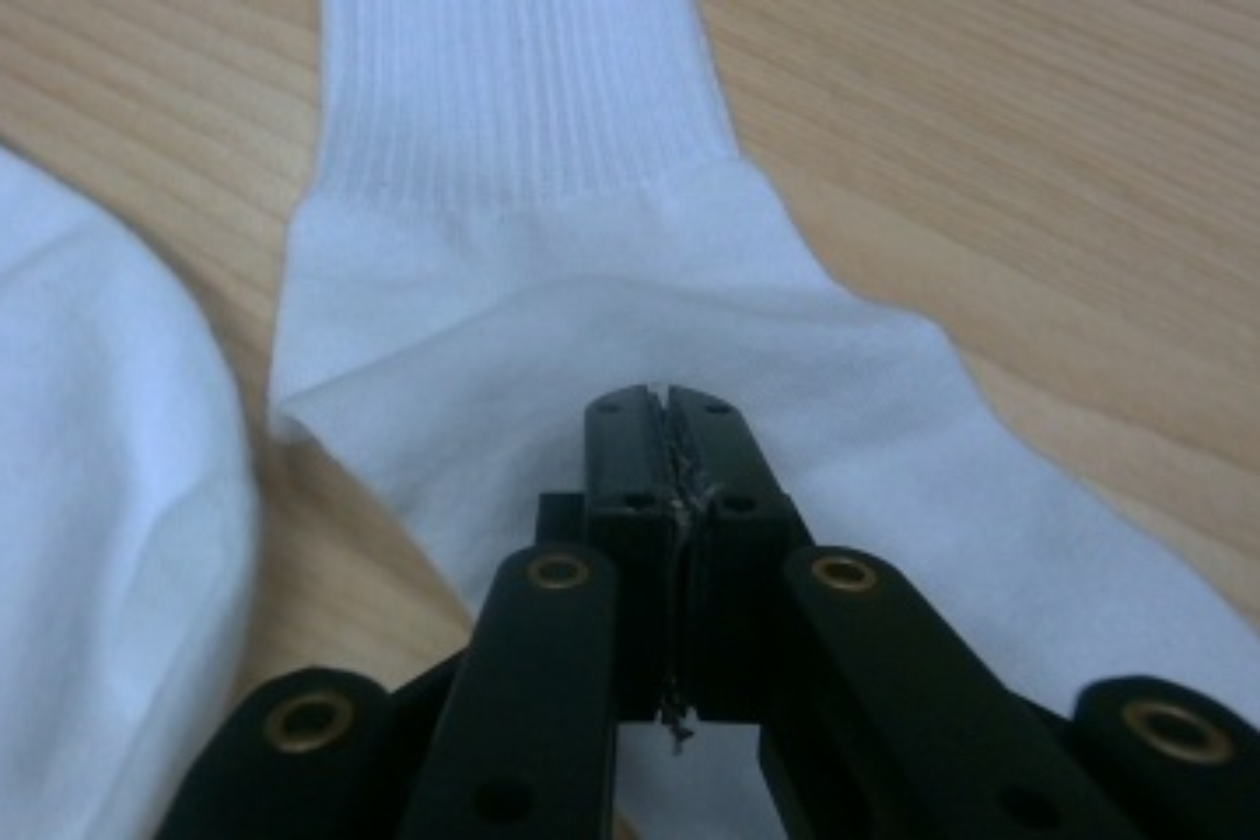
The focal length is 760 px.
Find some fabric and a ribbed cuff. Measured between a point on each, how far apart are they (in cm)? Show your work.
Fabric: at (547, 253), depth ≈ 12.0 cm
Ribbed cuff: at (540, 99), depth ≈ 13.7 cm
Difference across the image ≈ 3.2 cm
Depth difference = 13.7 - 12.0 = 1.7 cm
Total distance = sqrt(difference across the image^2 + depth difference^2) = sqrt(3.2^2 + 1.7^2) = 3.6 cm
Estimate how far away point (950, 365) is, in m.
0.111
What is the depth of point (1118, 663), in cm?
9.2
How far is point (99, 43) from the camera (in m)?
0.138
